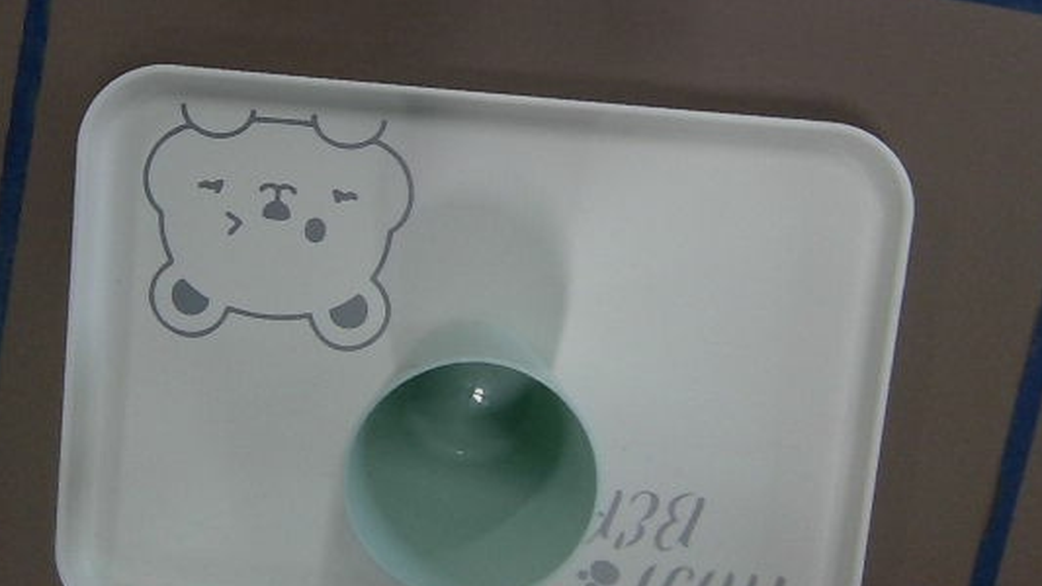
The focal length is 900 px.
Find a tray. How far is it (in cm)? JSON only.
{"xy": [696, 266], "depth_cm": 34.3}
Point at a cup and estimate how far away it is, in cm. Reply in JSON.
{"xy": [470, 458], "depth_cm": 34.6}
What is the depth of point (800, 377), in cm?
34.5
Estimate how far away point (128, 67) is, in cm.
34.4
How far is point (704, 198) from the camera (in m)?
0.340
